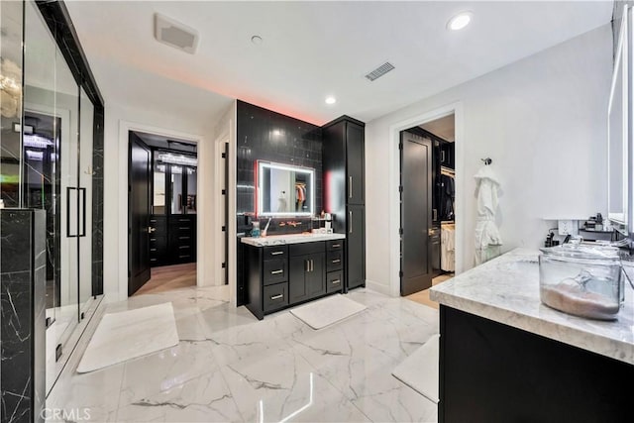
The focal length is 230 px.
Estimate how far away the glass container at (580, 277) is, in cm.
64.0
